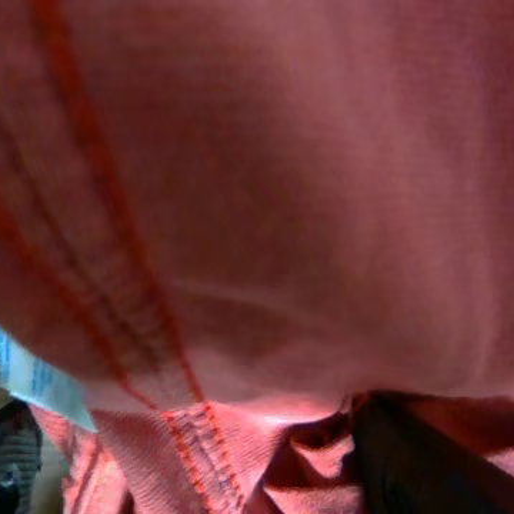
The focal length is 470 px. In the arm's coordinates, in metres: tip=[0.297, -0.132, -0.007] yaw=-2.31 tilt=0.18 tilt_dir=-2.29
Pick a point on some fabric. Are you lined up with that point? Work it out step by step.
Fabric: at (283, 206)
Where the gripper would land: (194, 421)
Gap right in the picture: about 0.014 m
Gap up in the picture: about 0.048 m
Picture right, in the arm's axes = (cos(yaw), sin(yaw)) = (cos(-2.31), sin(-2.31)) = (-0.674, -0.739)
Picture up, in the arm's axes = (-sin(yaw), cos(yaw)) = (0.739, -0.674)
Move = gap right * picture right + gap up * picture up = 0.014 * (-0.674, -0.739) + 0.048 * (0.739, -0.674) = (0.026, -0.043) m
Target = tip + move = (0.297, -0.132) + (0.026, -0.043) = (0.323, -0.175) m
Length of the move = sqrt(0.026^2 + (-0.043)^2) = 0.050 m
Lined up (within 0.02 m)? 0.050 >= 0.02, so no
